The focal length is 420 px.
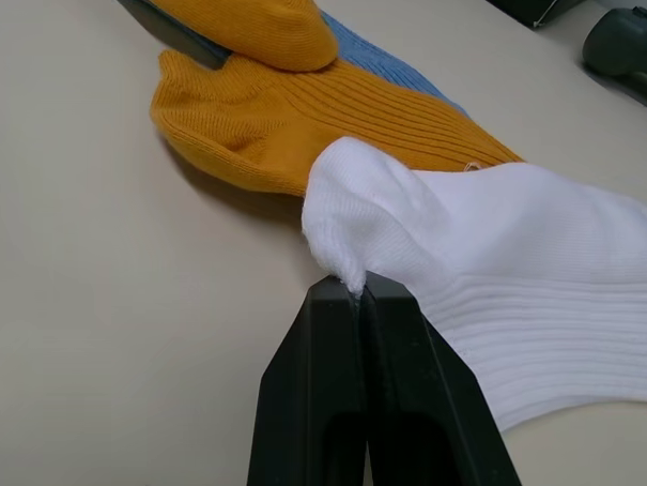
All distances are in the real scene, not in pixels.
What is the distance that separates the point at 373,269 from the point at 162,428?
5.9cm

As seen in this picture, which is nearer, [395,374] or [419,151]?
[395,374]

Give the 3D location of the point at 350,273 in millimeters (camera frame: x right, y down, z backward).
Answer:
(6, 7, -94)

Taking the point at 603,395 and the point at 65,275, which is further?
the point at 603,395

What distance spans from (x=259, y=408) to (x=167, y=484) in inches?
1.30

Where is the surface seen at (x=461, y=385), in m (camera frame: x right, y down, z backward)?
(0.021, 0.022, -0.064)

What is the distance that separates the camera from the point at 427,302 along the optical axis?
11.3 centimetres

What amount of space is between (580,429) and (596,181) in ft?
0.460

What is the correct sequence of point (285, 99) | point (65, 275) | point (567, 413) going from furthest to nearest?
1. point (285, 99)
2. point (567, 413)
3. point (65, 275)

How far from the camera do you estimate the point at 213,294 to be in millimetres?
105

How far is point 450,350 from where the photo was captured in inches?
2.76

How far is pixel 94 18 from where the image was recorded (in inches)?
6.14

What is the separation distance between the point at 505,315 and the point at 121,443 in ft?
0.344

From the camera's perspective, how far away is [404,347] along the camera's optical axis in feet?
0.218

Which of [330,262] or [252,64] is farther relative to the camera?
[252,64]

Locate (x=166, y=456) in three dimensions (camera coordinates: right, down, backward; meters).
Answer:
(-0.031, 0.042, -0.082)

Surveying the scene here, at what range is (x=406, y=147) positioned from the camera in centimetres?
14.9

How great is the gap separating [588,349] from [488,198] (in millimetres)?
56

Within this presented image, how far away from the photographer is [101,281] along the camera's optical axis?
98 millimetres

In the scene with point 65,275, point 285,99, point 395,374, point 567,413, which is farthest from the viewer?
point 285,99

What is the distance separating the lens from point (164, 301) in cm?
10.1

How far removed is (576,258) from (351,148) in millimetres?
85

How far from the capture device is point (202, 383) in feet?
0.303
